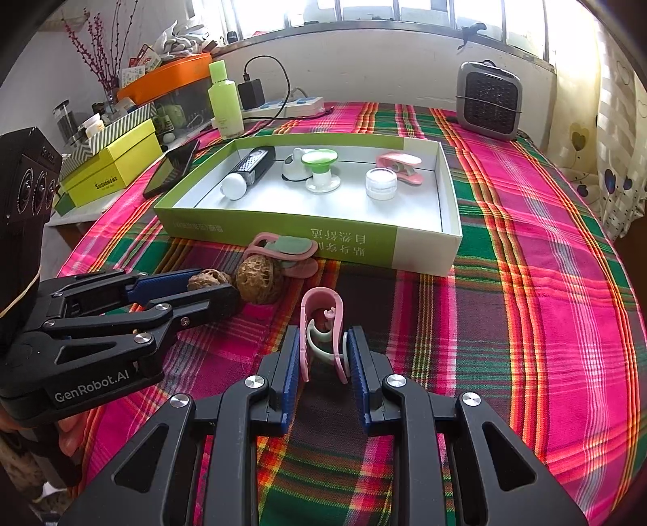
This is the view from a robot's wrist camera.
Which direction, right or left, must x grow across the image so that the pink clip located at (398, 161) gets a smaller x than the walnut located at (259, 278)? left
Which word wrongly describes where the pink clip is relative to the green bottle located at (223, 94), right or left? left
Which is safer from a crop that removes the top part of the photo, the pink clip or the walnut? the walnut
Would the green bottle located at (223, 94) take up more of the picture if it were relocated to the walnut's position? yes
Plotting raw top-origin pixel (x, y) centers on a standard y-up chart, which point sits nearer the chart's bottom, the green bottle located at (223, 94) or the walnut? the green bottle
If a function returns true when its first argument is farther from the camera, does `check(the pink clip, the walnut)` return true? yes
